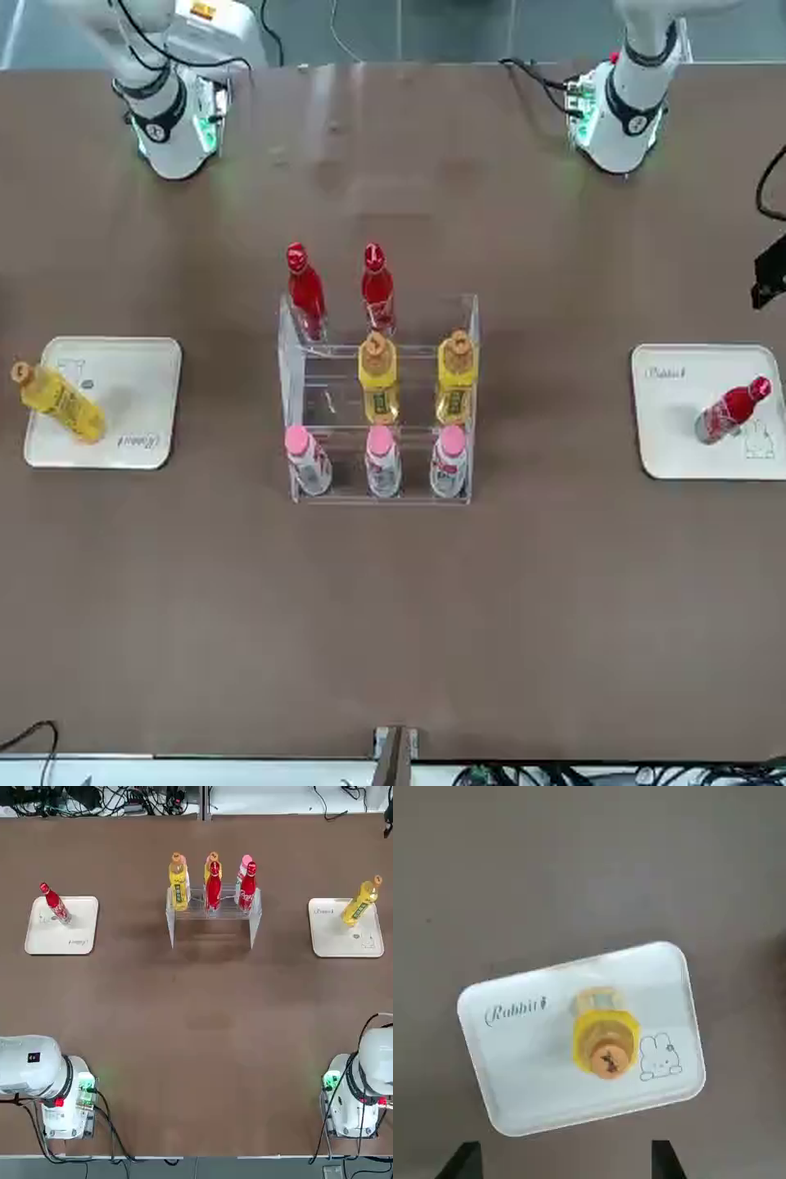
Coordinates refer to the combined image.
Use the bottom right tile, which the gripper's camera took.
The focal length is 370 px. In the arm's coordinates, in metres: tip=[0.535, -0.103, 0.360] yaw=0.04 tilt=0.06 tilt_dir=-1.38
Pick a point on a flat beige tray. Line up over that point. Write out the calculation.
Flat beige tray: pixel (522, 1075)
Going straight down, the gripper lands at: (578, 1048)
Offset right in the image ≈ -0.083 m
Offset up in the image ≈ -0.084 m
Image right, in the arm's axes = (cos(yaw), sin(yaw)) = (cos(0.04), sin(0.04)) = (0.999, 0.040)
Image up, in the arm's axes = (-sin(yaw), cos(yaw)) = (-0.040, 0.999)
Move = offset right × image right + offset up × image up = -0.083 × (0.999, 0.040) + (-0.084) × (-0.040, 0.999) = (-0.080, -0.087) m
New position = tip + move = (0.535, -0.103) + (-0.080, -0.087) = (0.455, -0.190) m
Length of the move = √((-0.080)² + (-0.087)²) = 0.118 m
Lined up before the move (within 0.02 m)? 0.118 ≥ 0.02, so no
